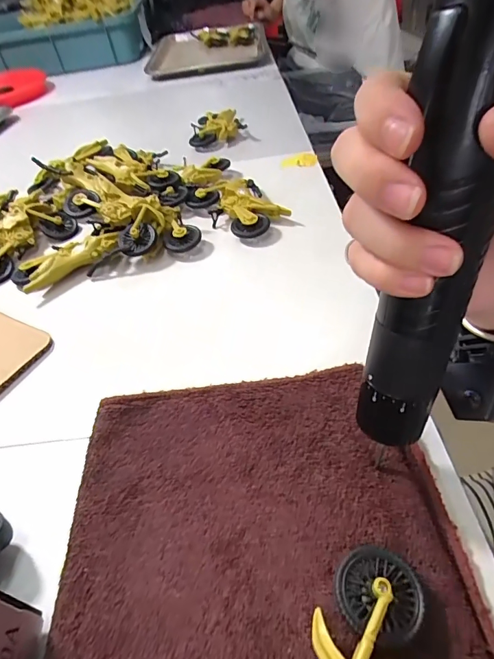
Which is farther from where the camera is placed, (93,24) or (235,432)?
(93,24)

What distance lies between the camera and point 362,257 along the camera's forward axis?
0.553 feet

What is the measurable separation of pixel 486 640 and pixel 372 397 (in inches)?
4.30

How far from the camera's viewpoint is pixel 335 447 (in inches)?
9.55

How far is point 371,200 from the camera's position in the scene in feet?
0.480

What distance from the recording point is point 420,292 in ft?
0.515

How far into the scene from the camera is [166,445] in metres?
0.259

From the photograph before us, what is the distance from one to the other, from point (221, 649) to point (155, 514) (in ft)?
0.235

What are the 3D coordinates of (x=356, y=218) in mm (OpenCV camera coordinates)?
(42, -42, 159)

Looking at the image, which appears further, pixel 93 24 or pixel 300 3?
pixel 300 3

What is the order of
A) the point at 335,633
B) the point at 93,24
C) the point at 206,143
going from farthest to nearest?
the point at 93,24 > the point at 206,143 > the point at 335,633

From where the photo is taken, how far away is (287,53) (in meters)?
1.166

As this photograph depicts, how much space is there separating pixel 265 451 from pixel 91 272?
258 millimetres

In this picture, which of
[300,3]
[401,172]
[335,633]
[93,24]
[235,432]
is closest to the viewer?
[401,172]

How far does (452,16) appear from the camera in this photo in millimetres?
122

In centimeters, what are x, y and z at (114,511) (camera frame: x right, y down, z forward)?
(-7.3, 10.1, 23.2)

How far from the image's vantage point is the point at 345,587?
184 mm

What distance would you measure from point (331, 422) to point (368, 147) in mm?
162

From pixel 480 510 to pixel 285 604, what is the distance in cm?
23.6

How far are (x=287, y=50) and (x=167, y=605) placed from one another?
132.0 cm

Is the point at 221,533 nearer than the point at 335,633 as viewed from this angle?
No

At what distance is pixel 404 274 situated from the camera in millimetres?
157

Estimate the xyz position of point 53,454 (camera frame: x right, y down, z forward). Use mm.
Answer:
(-125, 81, 272)
